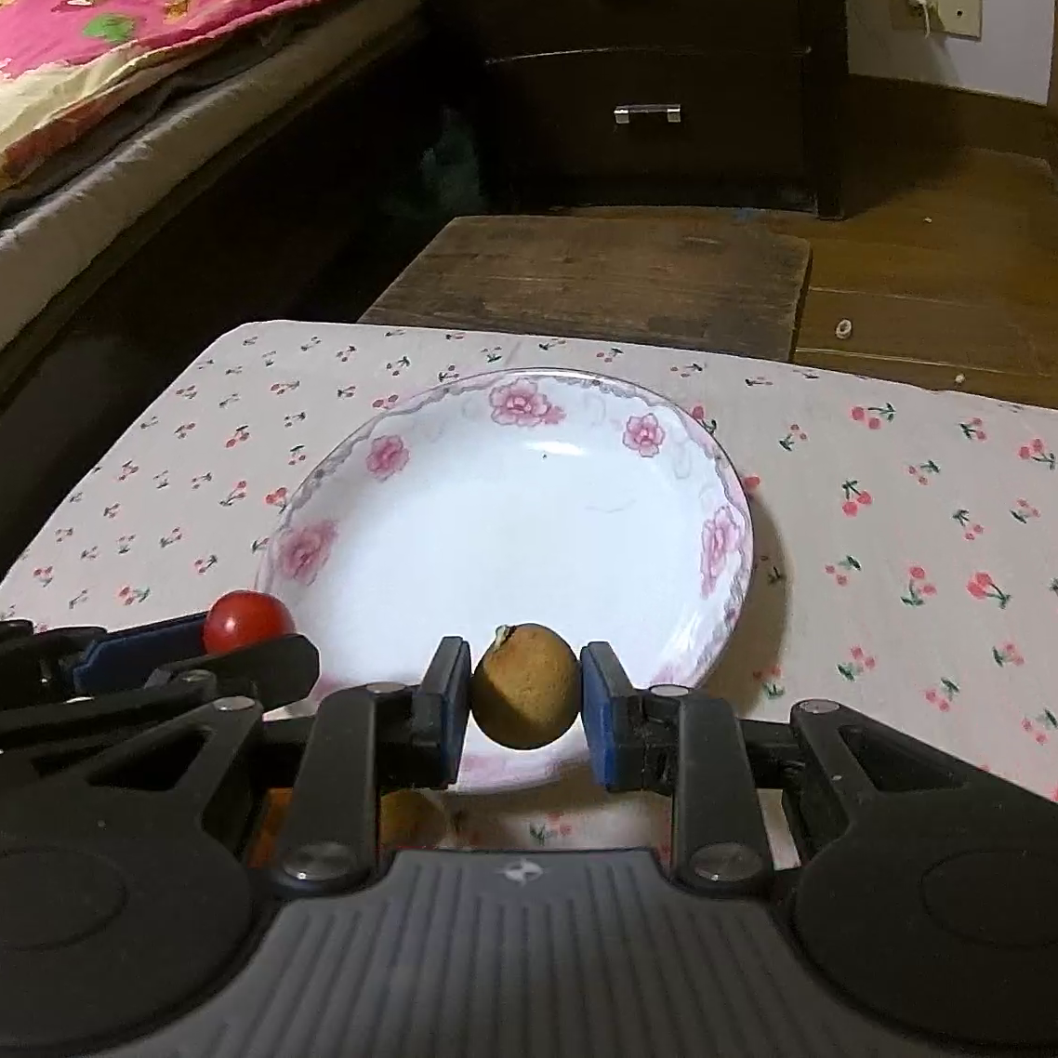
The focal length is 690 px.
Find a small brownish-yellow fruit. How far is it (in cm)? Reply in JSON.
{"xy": [525, 685], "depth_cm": 12.7}
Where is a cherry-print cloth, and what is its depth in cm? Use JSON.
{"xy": [980, 556], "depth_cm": 23.1}
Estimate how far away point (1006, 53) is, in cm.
83.5
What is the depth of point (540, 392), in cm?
30.6
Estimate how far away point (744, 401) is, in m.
0.304
